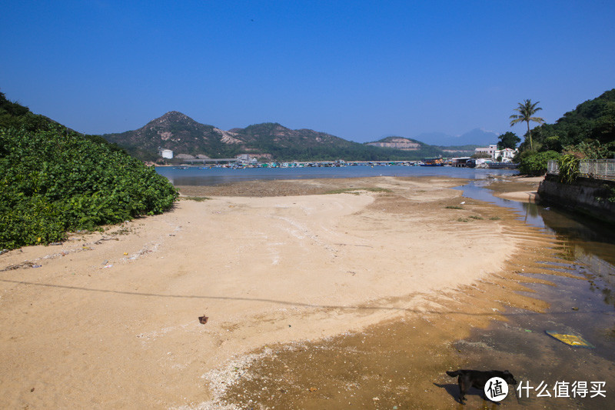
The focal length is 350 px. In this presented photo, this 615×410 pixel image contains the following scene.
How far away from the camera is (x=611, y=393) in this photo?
4215mm

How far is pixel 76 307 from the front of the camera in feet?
17.9

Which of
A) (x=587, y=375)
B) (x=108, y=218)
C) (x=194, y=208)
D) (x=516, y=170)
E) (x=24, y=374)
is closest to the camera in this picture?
(x=24, y=374)

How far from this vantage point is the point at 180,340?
4.80 meters

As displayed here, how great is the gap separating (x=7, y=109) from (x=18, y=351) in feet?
84.2

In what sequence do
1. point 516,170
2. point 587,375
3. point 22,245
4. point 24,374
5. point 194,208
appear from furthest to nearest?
point 516,170 > point 194,208 > point 22,245 > point 587,375 > point 24,374

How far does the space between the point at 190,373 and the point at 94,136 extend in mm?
28538

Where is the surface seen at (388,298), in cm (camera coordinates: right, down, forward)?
(154, 177, 656)

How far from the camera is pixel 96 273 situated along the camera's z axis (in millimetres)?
6762

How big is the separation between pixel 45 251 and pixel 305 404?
22.1ft

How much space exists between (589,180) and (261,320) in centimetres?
2081

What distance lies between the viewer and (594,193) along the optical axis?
57.5ft

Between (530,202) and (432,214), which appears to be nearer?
(432,214)

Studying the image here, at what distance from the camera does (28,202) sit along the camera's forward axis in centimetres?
834

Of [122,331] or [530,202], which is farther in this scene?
[530,202]

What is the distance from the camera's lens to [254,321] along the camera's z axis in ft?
17.9

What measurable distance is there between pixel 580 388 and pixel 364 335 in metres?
2.74

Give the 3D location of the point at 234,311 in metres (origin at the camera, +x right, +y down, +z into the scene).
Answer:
(-1.21, 1.76, 5.75)

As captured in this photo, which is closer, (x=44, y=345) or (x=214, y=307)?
(x=44, y=345)

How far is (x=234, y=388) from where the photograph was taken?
156 inches

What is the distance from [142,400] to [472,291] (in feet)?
20.4

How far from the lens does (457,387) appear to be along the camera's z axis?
13.7 feet

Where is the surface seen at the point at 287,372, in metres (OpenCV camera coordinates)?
(-0.24, 2.09, 4.32)
